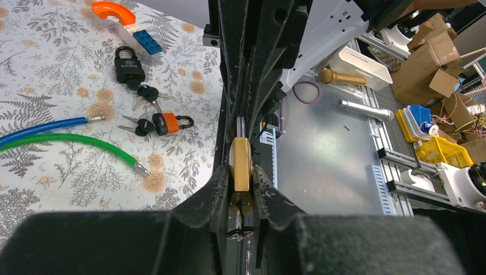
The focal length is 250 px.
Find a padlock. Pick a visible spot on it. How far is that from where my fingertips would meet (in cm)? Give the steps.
Where the fingertips would meet: pixel (240, 171), depth ≈ 14.9 cm
Padlock: pixel (130, 74), depth ≈ 51.2 cm
Ahead = object depth - fingertip depth = 51.2 - 14.9 = 36.3 cm
Right of the fingertips ≈ -23.4 cm
Down from the fingertips ≈ -15.7 cm
Distance = √(ahead² + right² + down²) = √(36.3² + (-23.4)² + (-15.7)²) = 46.0 cm
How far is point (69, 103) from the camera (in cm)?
45.7
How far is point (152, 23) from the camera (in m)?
0.649
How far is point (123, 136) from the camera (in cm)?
47.0
